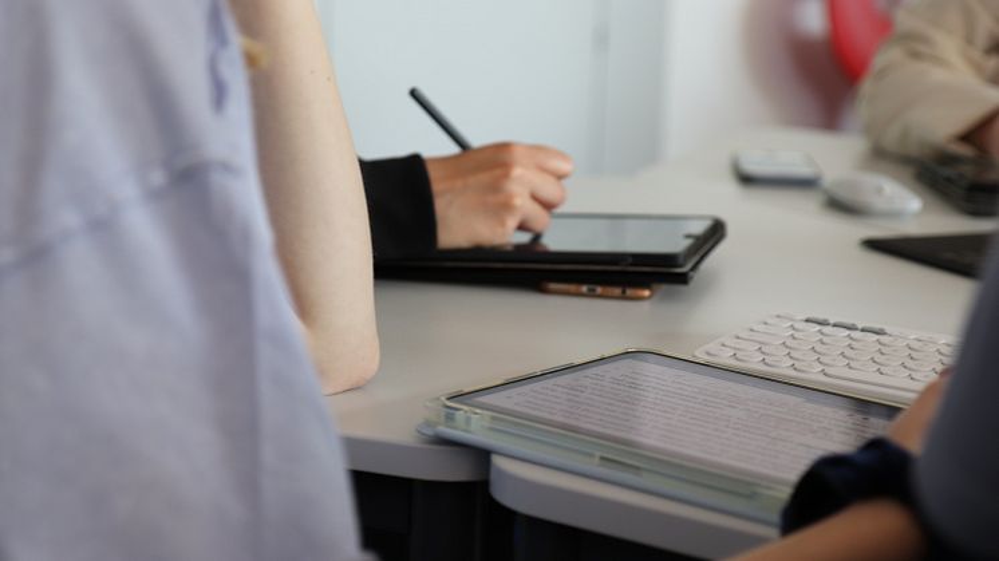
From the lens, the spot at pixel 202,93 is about 30 in away.
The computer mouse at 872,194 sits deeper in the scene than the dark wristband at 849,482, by 35 in.
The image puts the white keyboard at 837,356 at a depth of 46 in.
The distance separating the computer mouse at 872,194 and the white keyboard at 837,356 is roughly 23 in.
